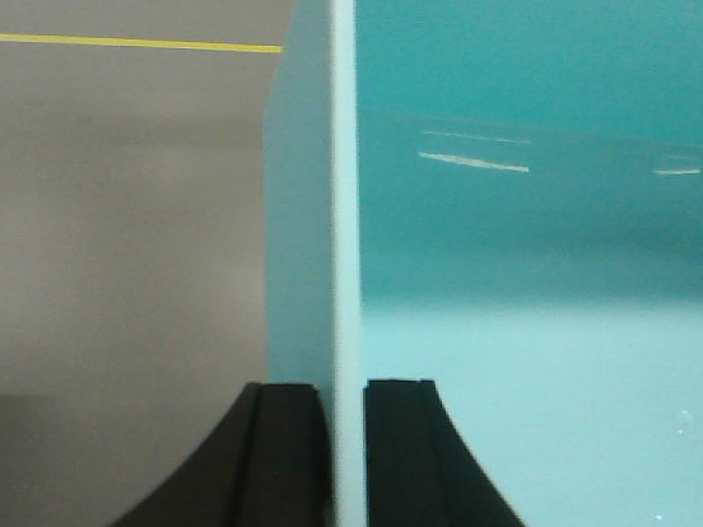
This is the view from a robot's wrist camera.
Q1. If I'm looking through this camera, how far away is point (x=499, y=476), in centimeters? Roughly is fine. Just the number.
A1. 21

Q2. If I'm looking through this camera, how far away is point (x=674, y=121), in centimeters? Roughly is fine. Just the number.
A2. 33

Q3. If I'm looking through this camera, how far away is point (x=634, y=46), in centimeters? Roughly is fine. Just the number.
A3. 23

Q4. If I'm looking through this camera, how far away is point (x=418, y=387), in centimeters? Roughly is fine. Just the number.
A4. 11

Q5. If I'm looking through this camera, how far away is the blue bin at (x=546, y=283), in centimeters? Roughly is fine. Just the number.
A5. 24

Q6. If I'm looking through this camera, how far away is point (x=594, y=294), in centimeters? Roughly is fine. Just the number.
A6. 24

